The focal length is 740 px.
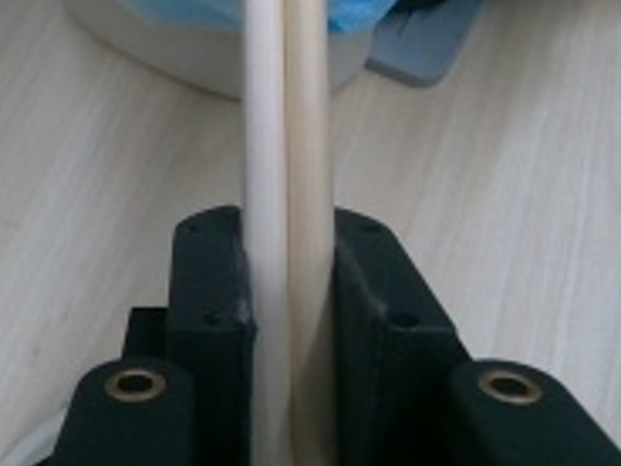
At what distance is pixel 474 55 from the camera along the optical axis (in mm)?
358

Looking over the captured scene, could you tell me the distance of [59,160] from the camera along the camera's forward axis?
0.34 m

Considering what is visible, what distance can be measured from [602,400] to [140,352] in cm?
26.0

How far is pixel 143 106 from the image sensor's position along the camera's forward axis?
34.6cm

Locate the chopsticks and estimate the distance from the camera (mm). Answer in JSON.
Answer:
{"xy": [281, 69], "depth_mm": 102}

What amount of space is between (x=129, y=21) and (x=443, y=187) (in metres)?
0.16

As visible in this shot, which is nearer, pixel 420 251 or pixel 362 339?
pixel 362 339

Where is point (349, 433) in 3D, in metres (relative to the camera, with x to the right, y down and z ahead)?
(0.004, 0.023, 0.087)

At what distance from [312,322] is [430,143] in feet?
0.85

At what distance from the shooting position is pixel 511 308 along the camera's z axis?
0.32 meters

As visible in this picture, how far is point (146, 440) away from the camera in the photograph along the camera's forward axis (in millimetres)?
63

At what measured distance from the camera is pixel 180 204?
329 mm

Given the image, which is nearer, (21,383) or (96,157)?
(21,383)

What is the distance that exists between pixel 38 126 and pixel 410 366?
12.03 inches

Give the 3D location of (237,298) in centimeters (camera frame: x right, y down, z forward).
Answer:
(-0.9, 0.7, 8.3)

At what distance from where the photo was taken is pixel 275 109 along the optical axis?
99 mm

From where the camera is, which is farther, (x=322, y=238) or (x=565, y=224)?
(x=565, y=224)

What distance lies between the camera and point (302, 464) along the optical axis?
0.09m
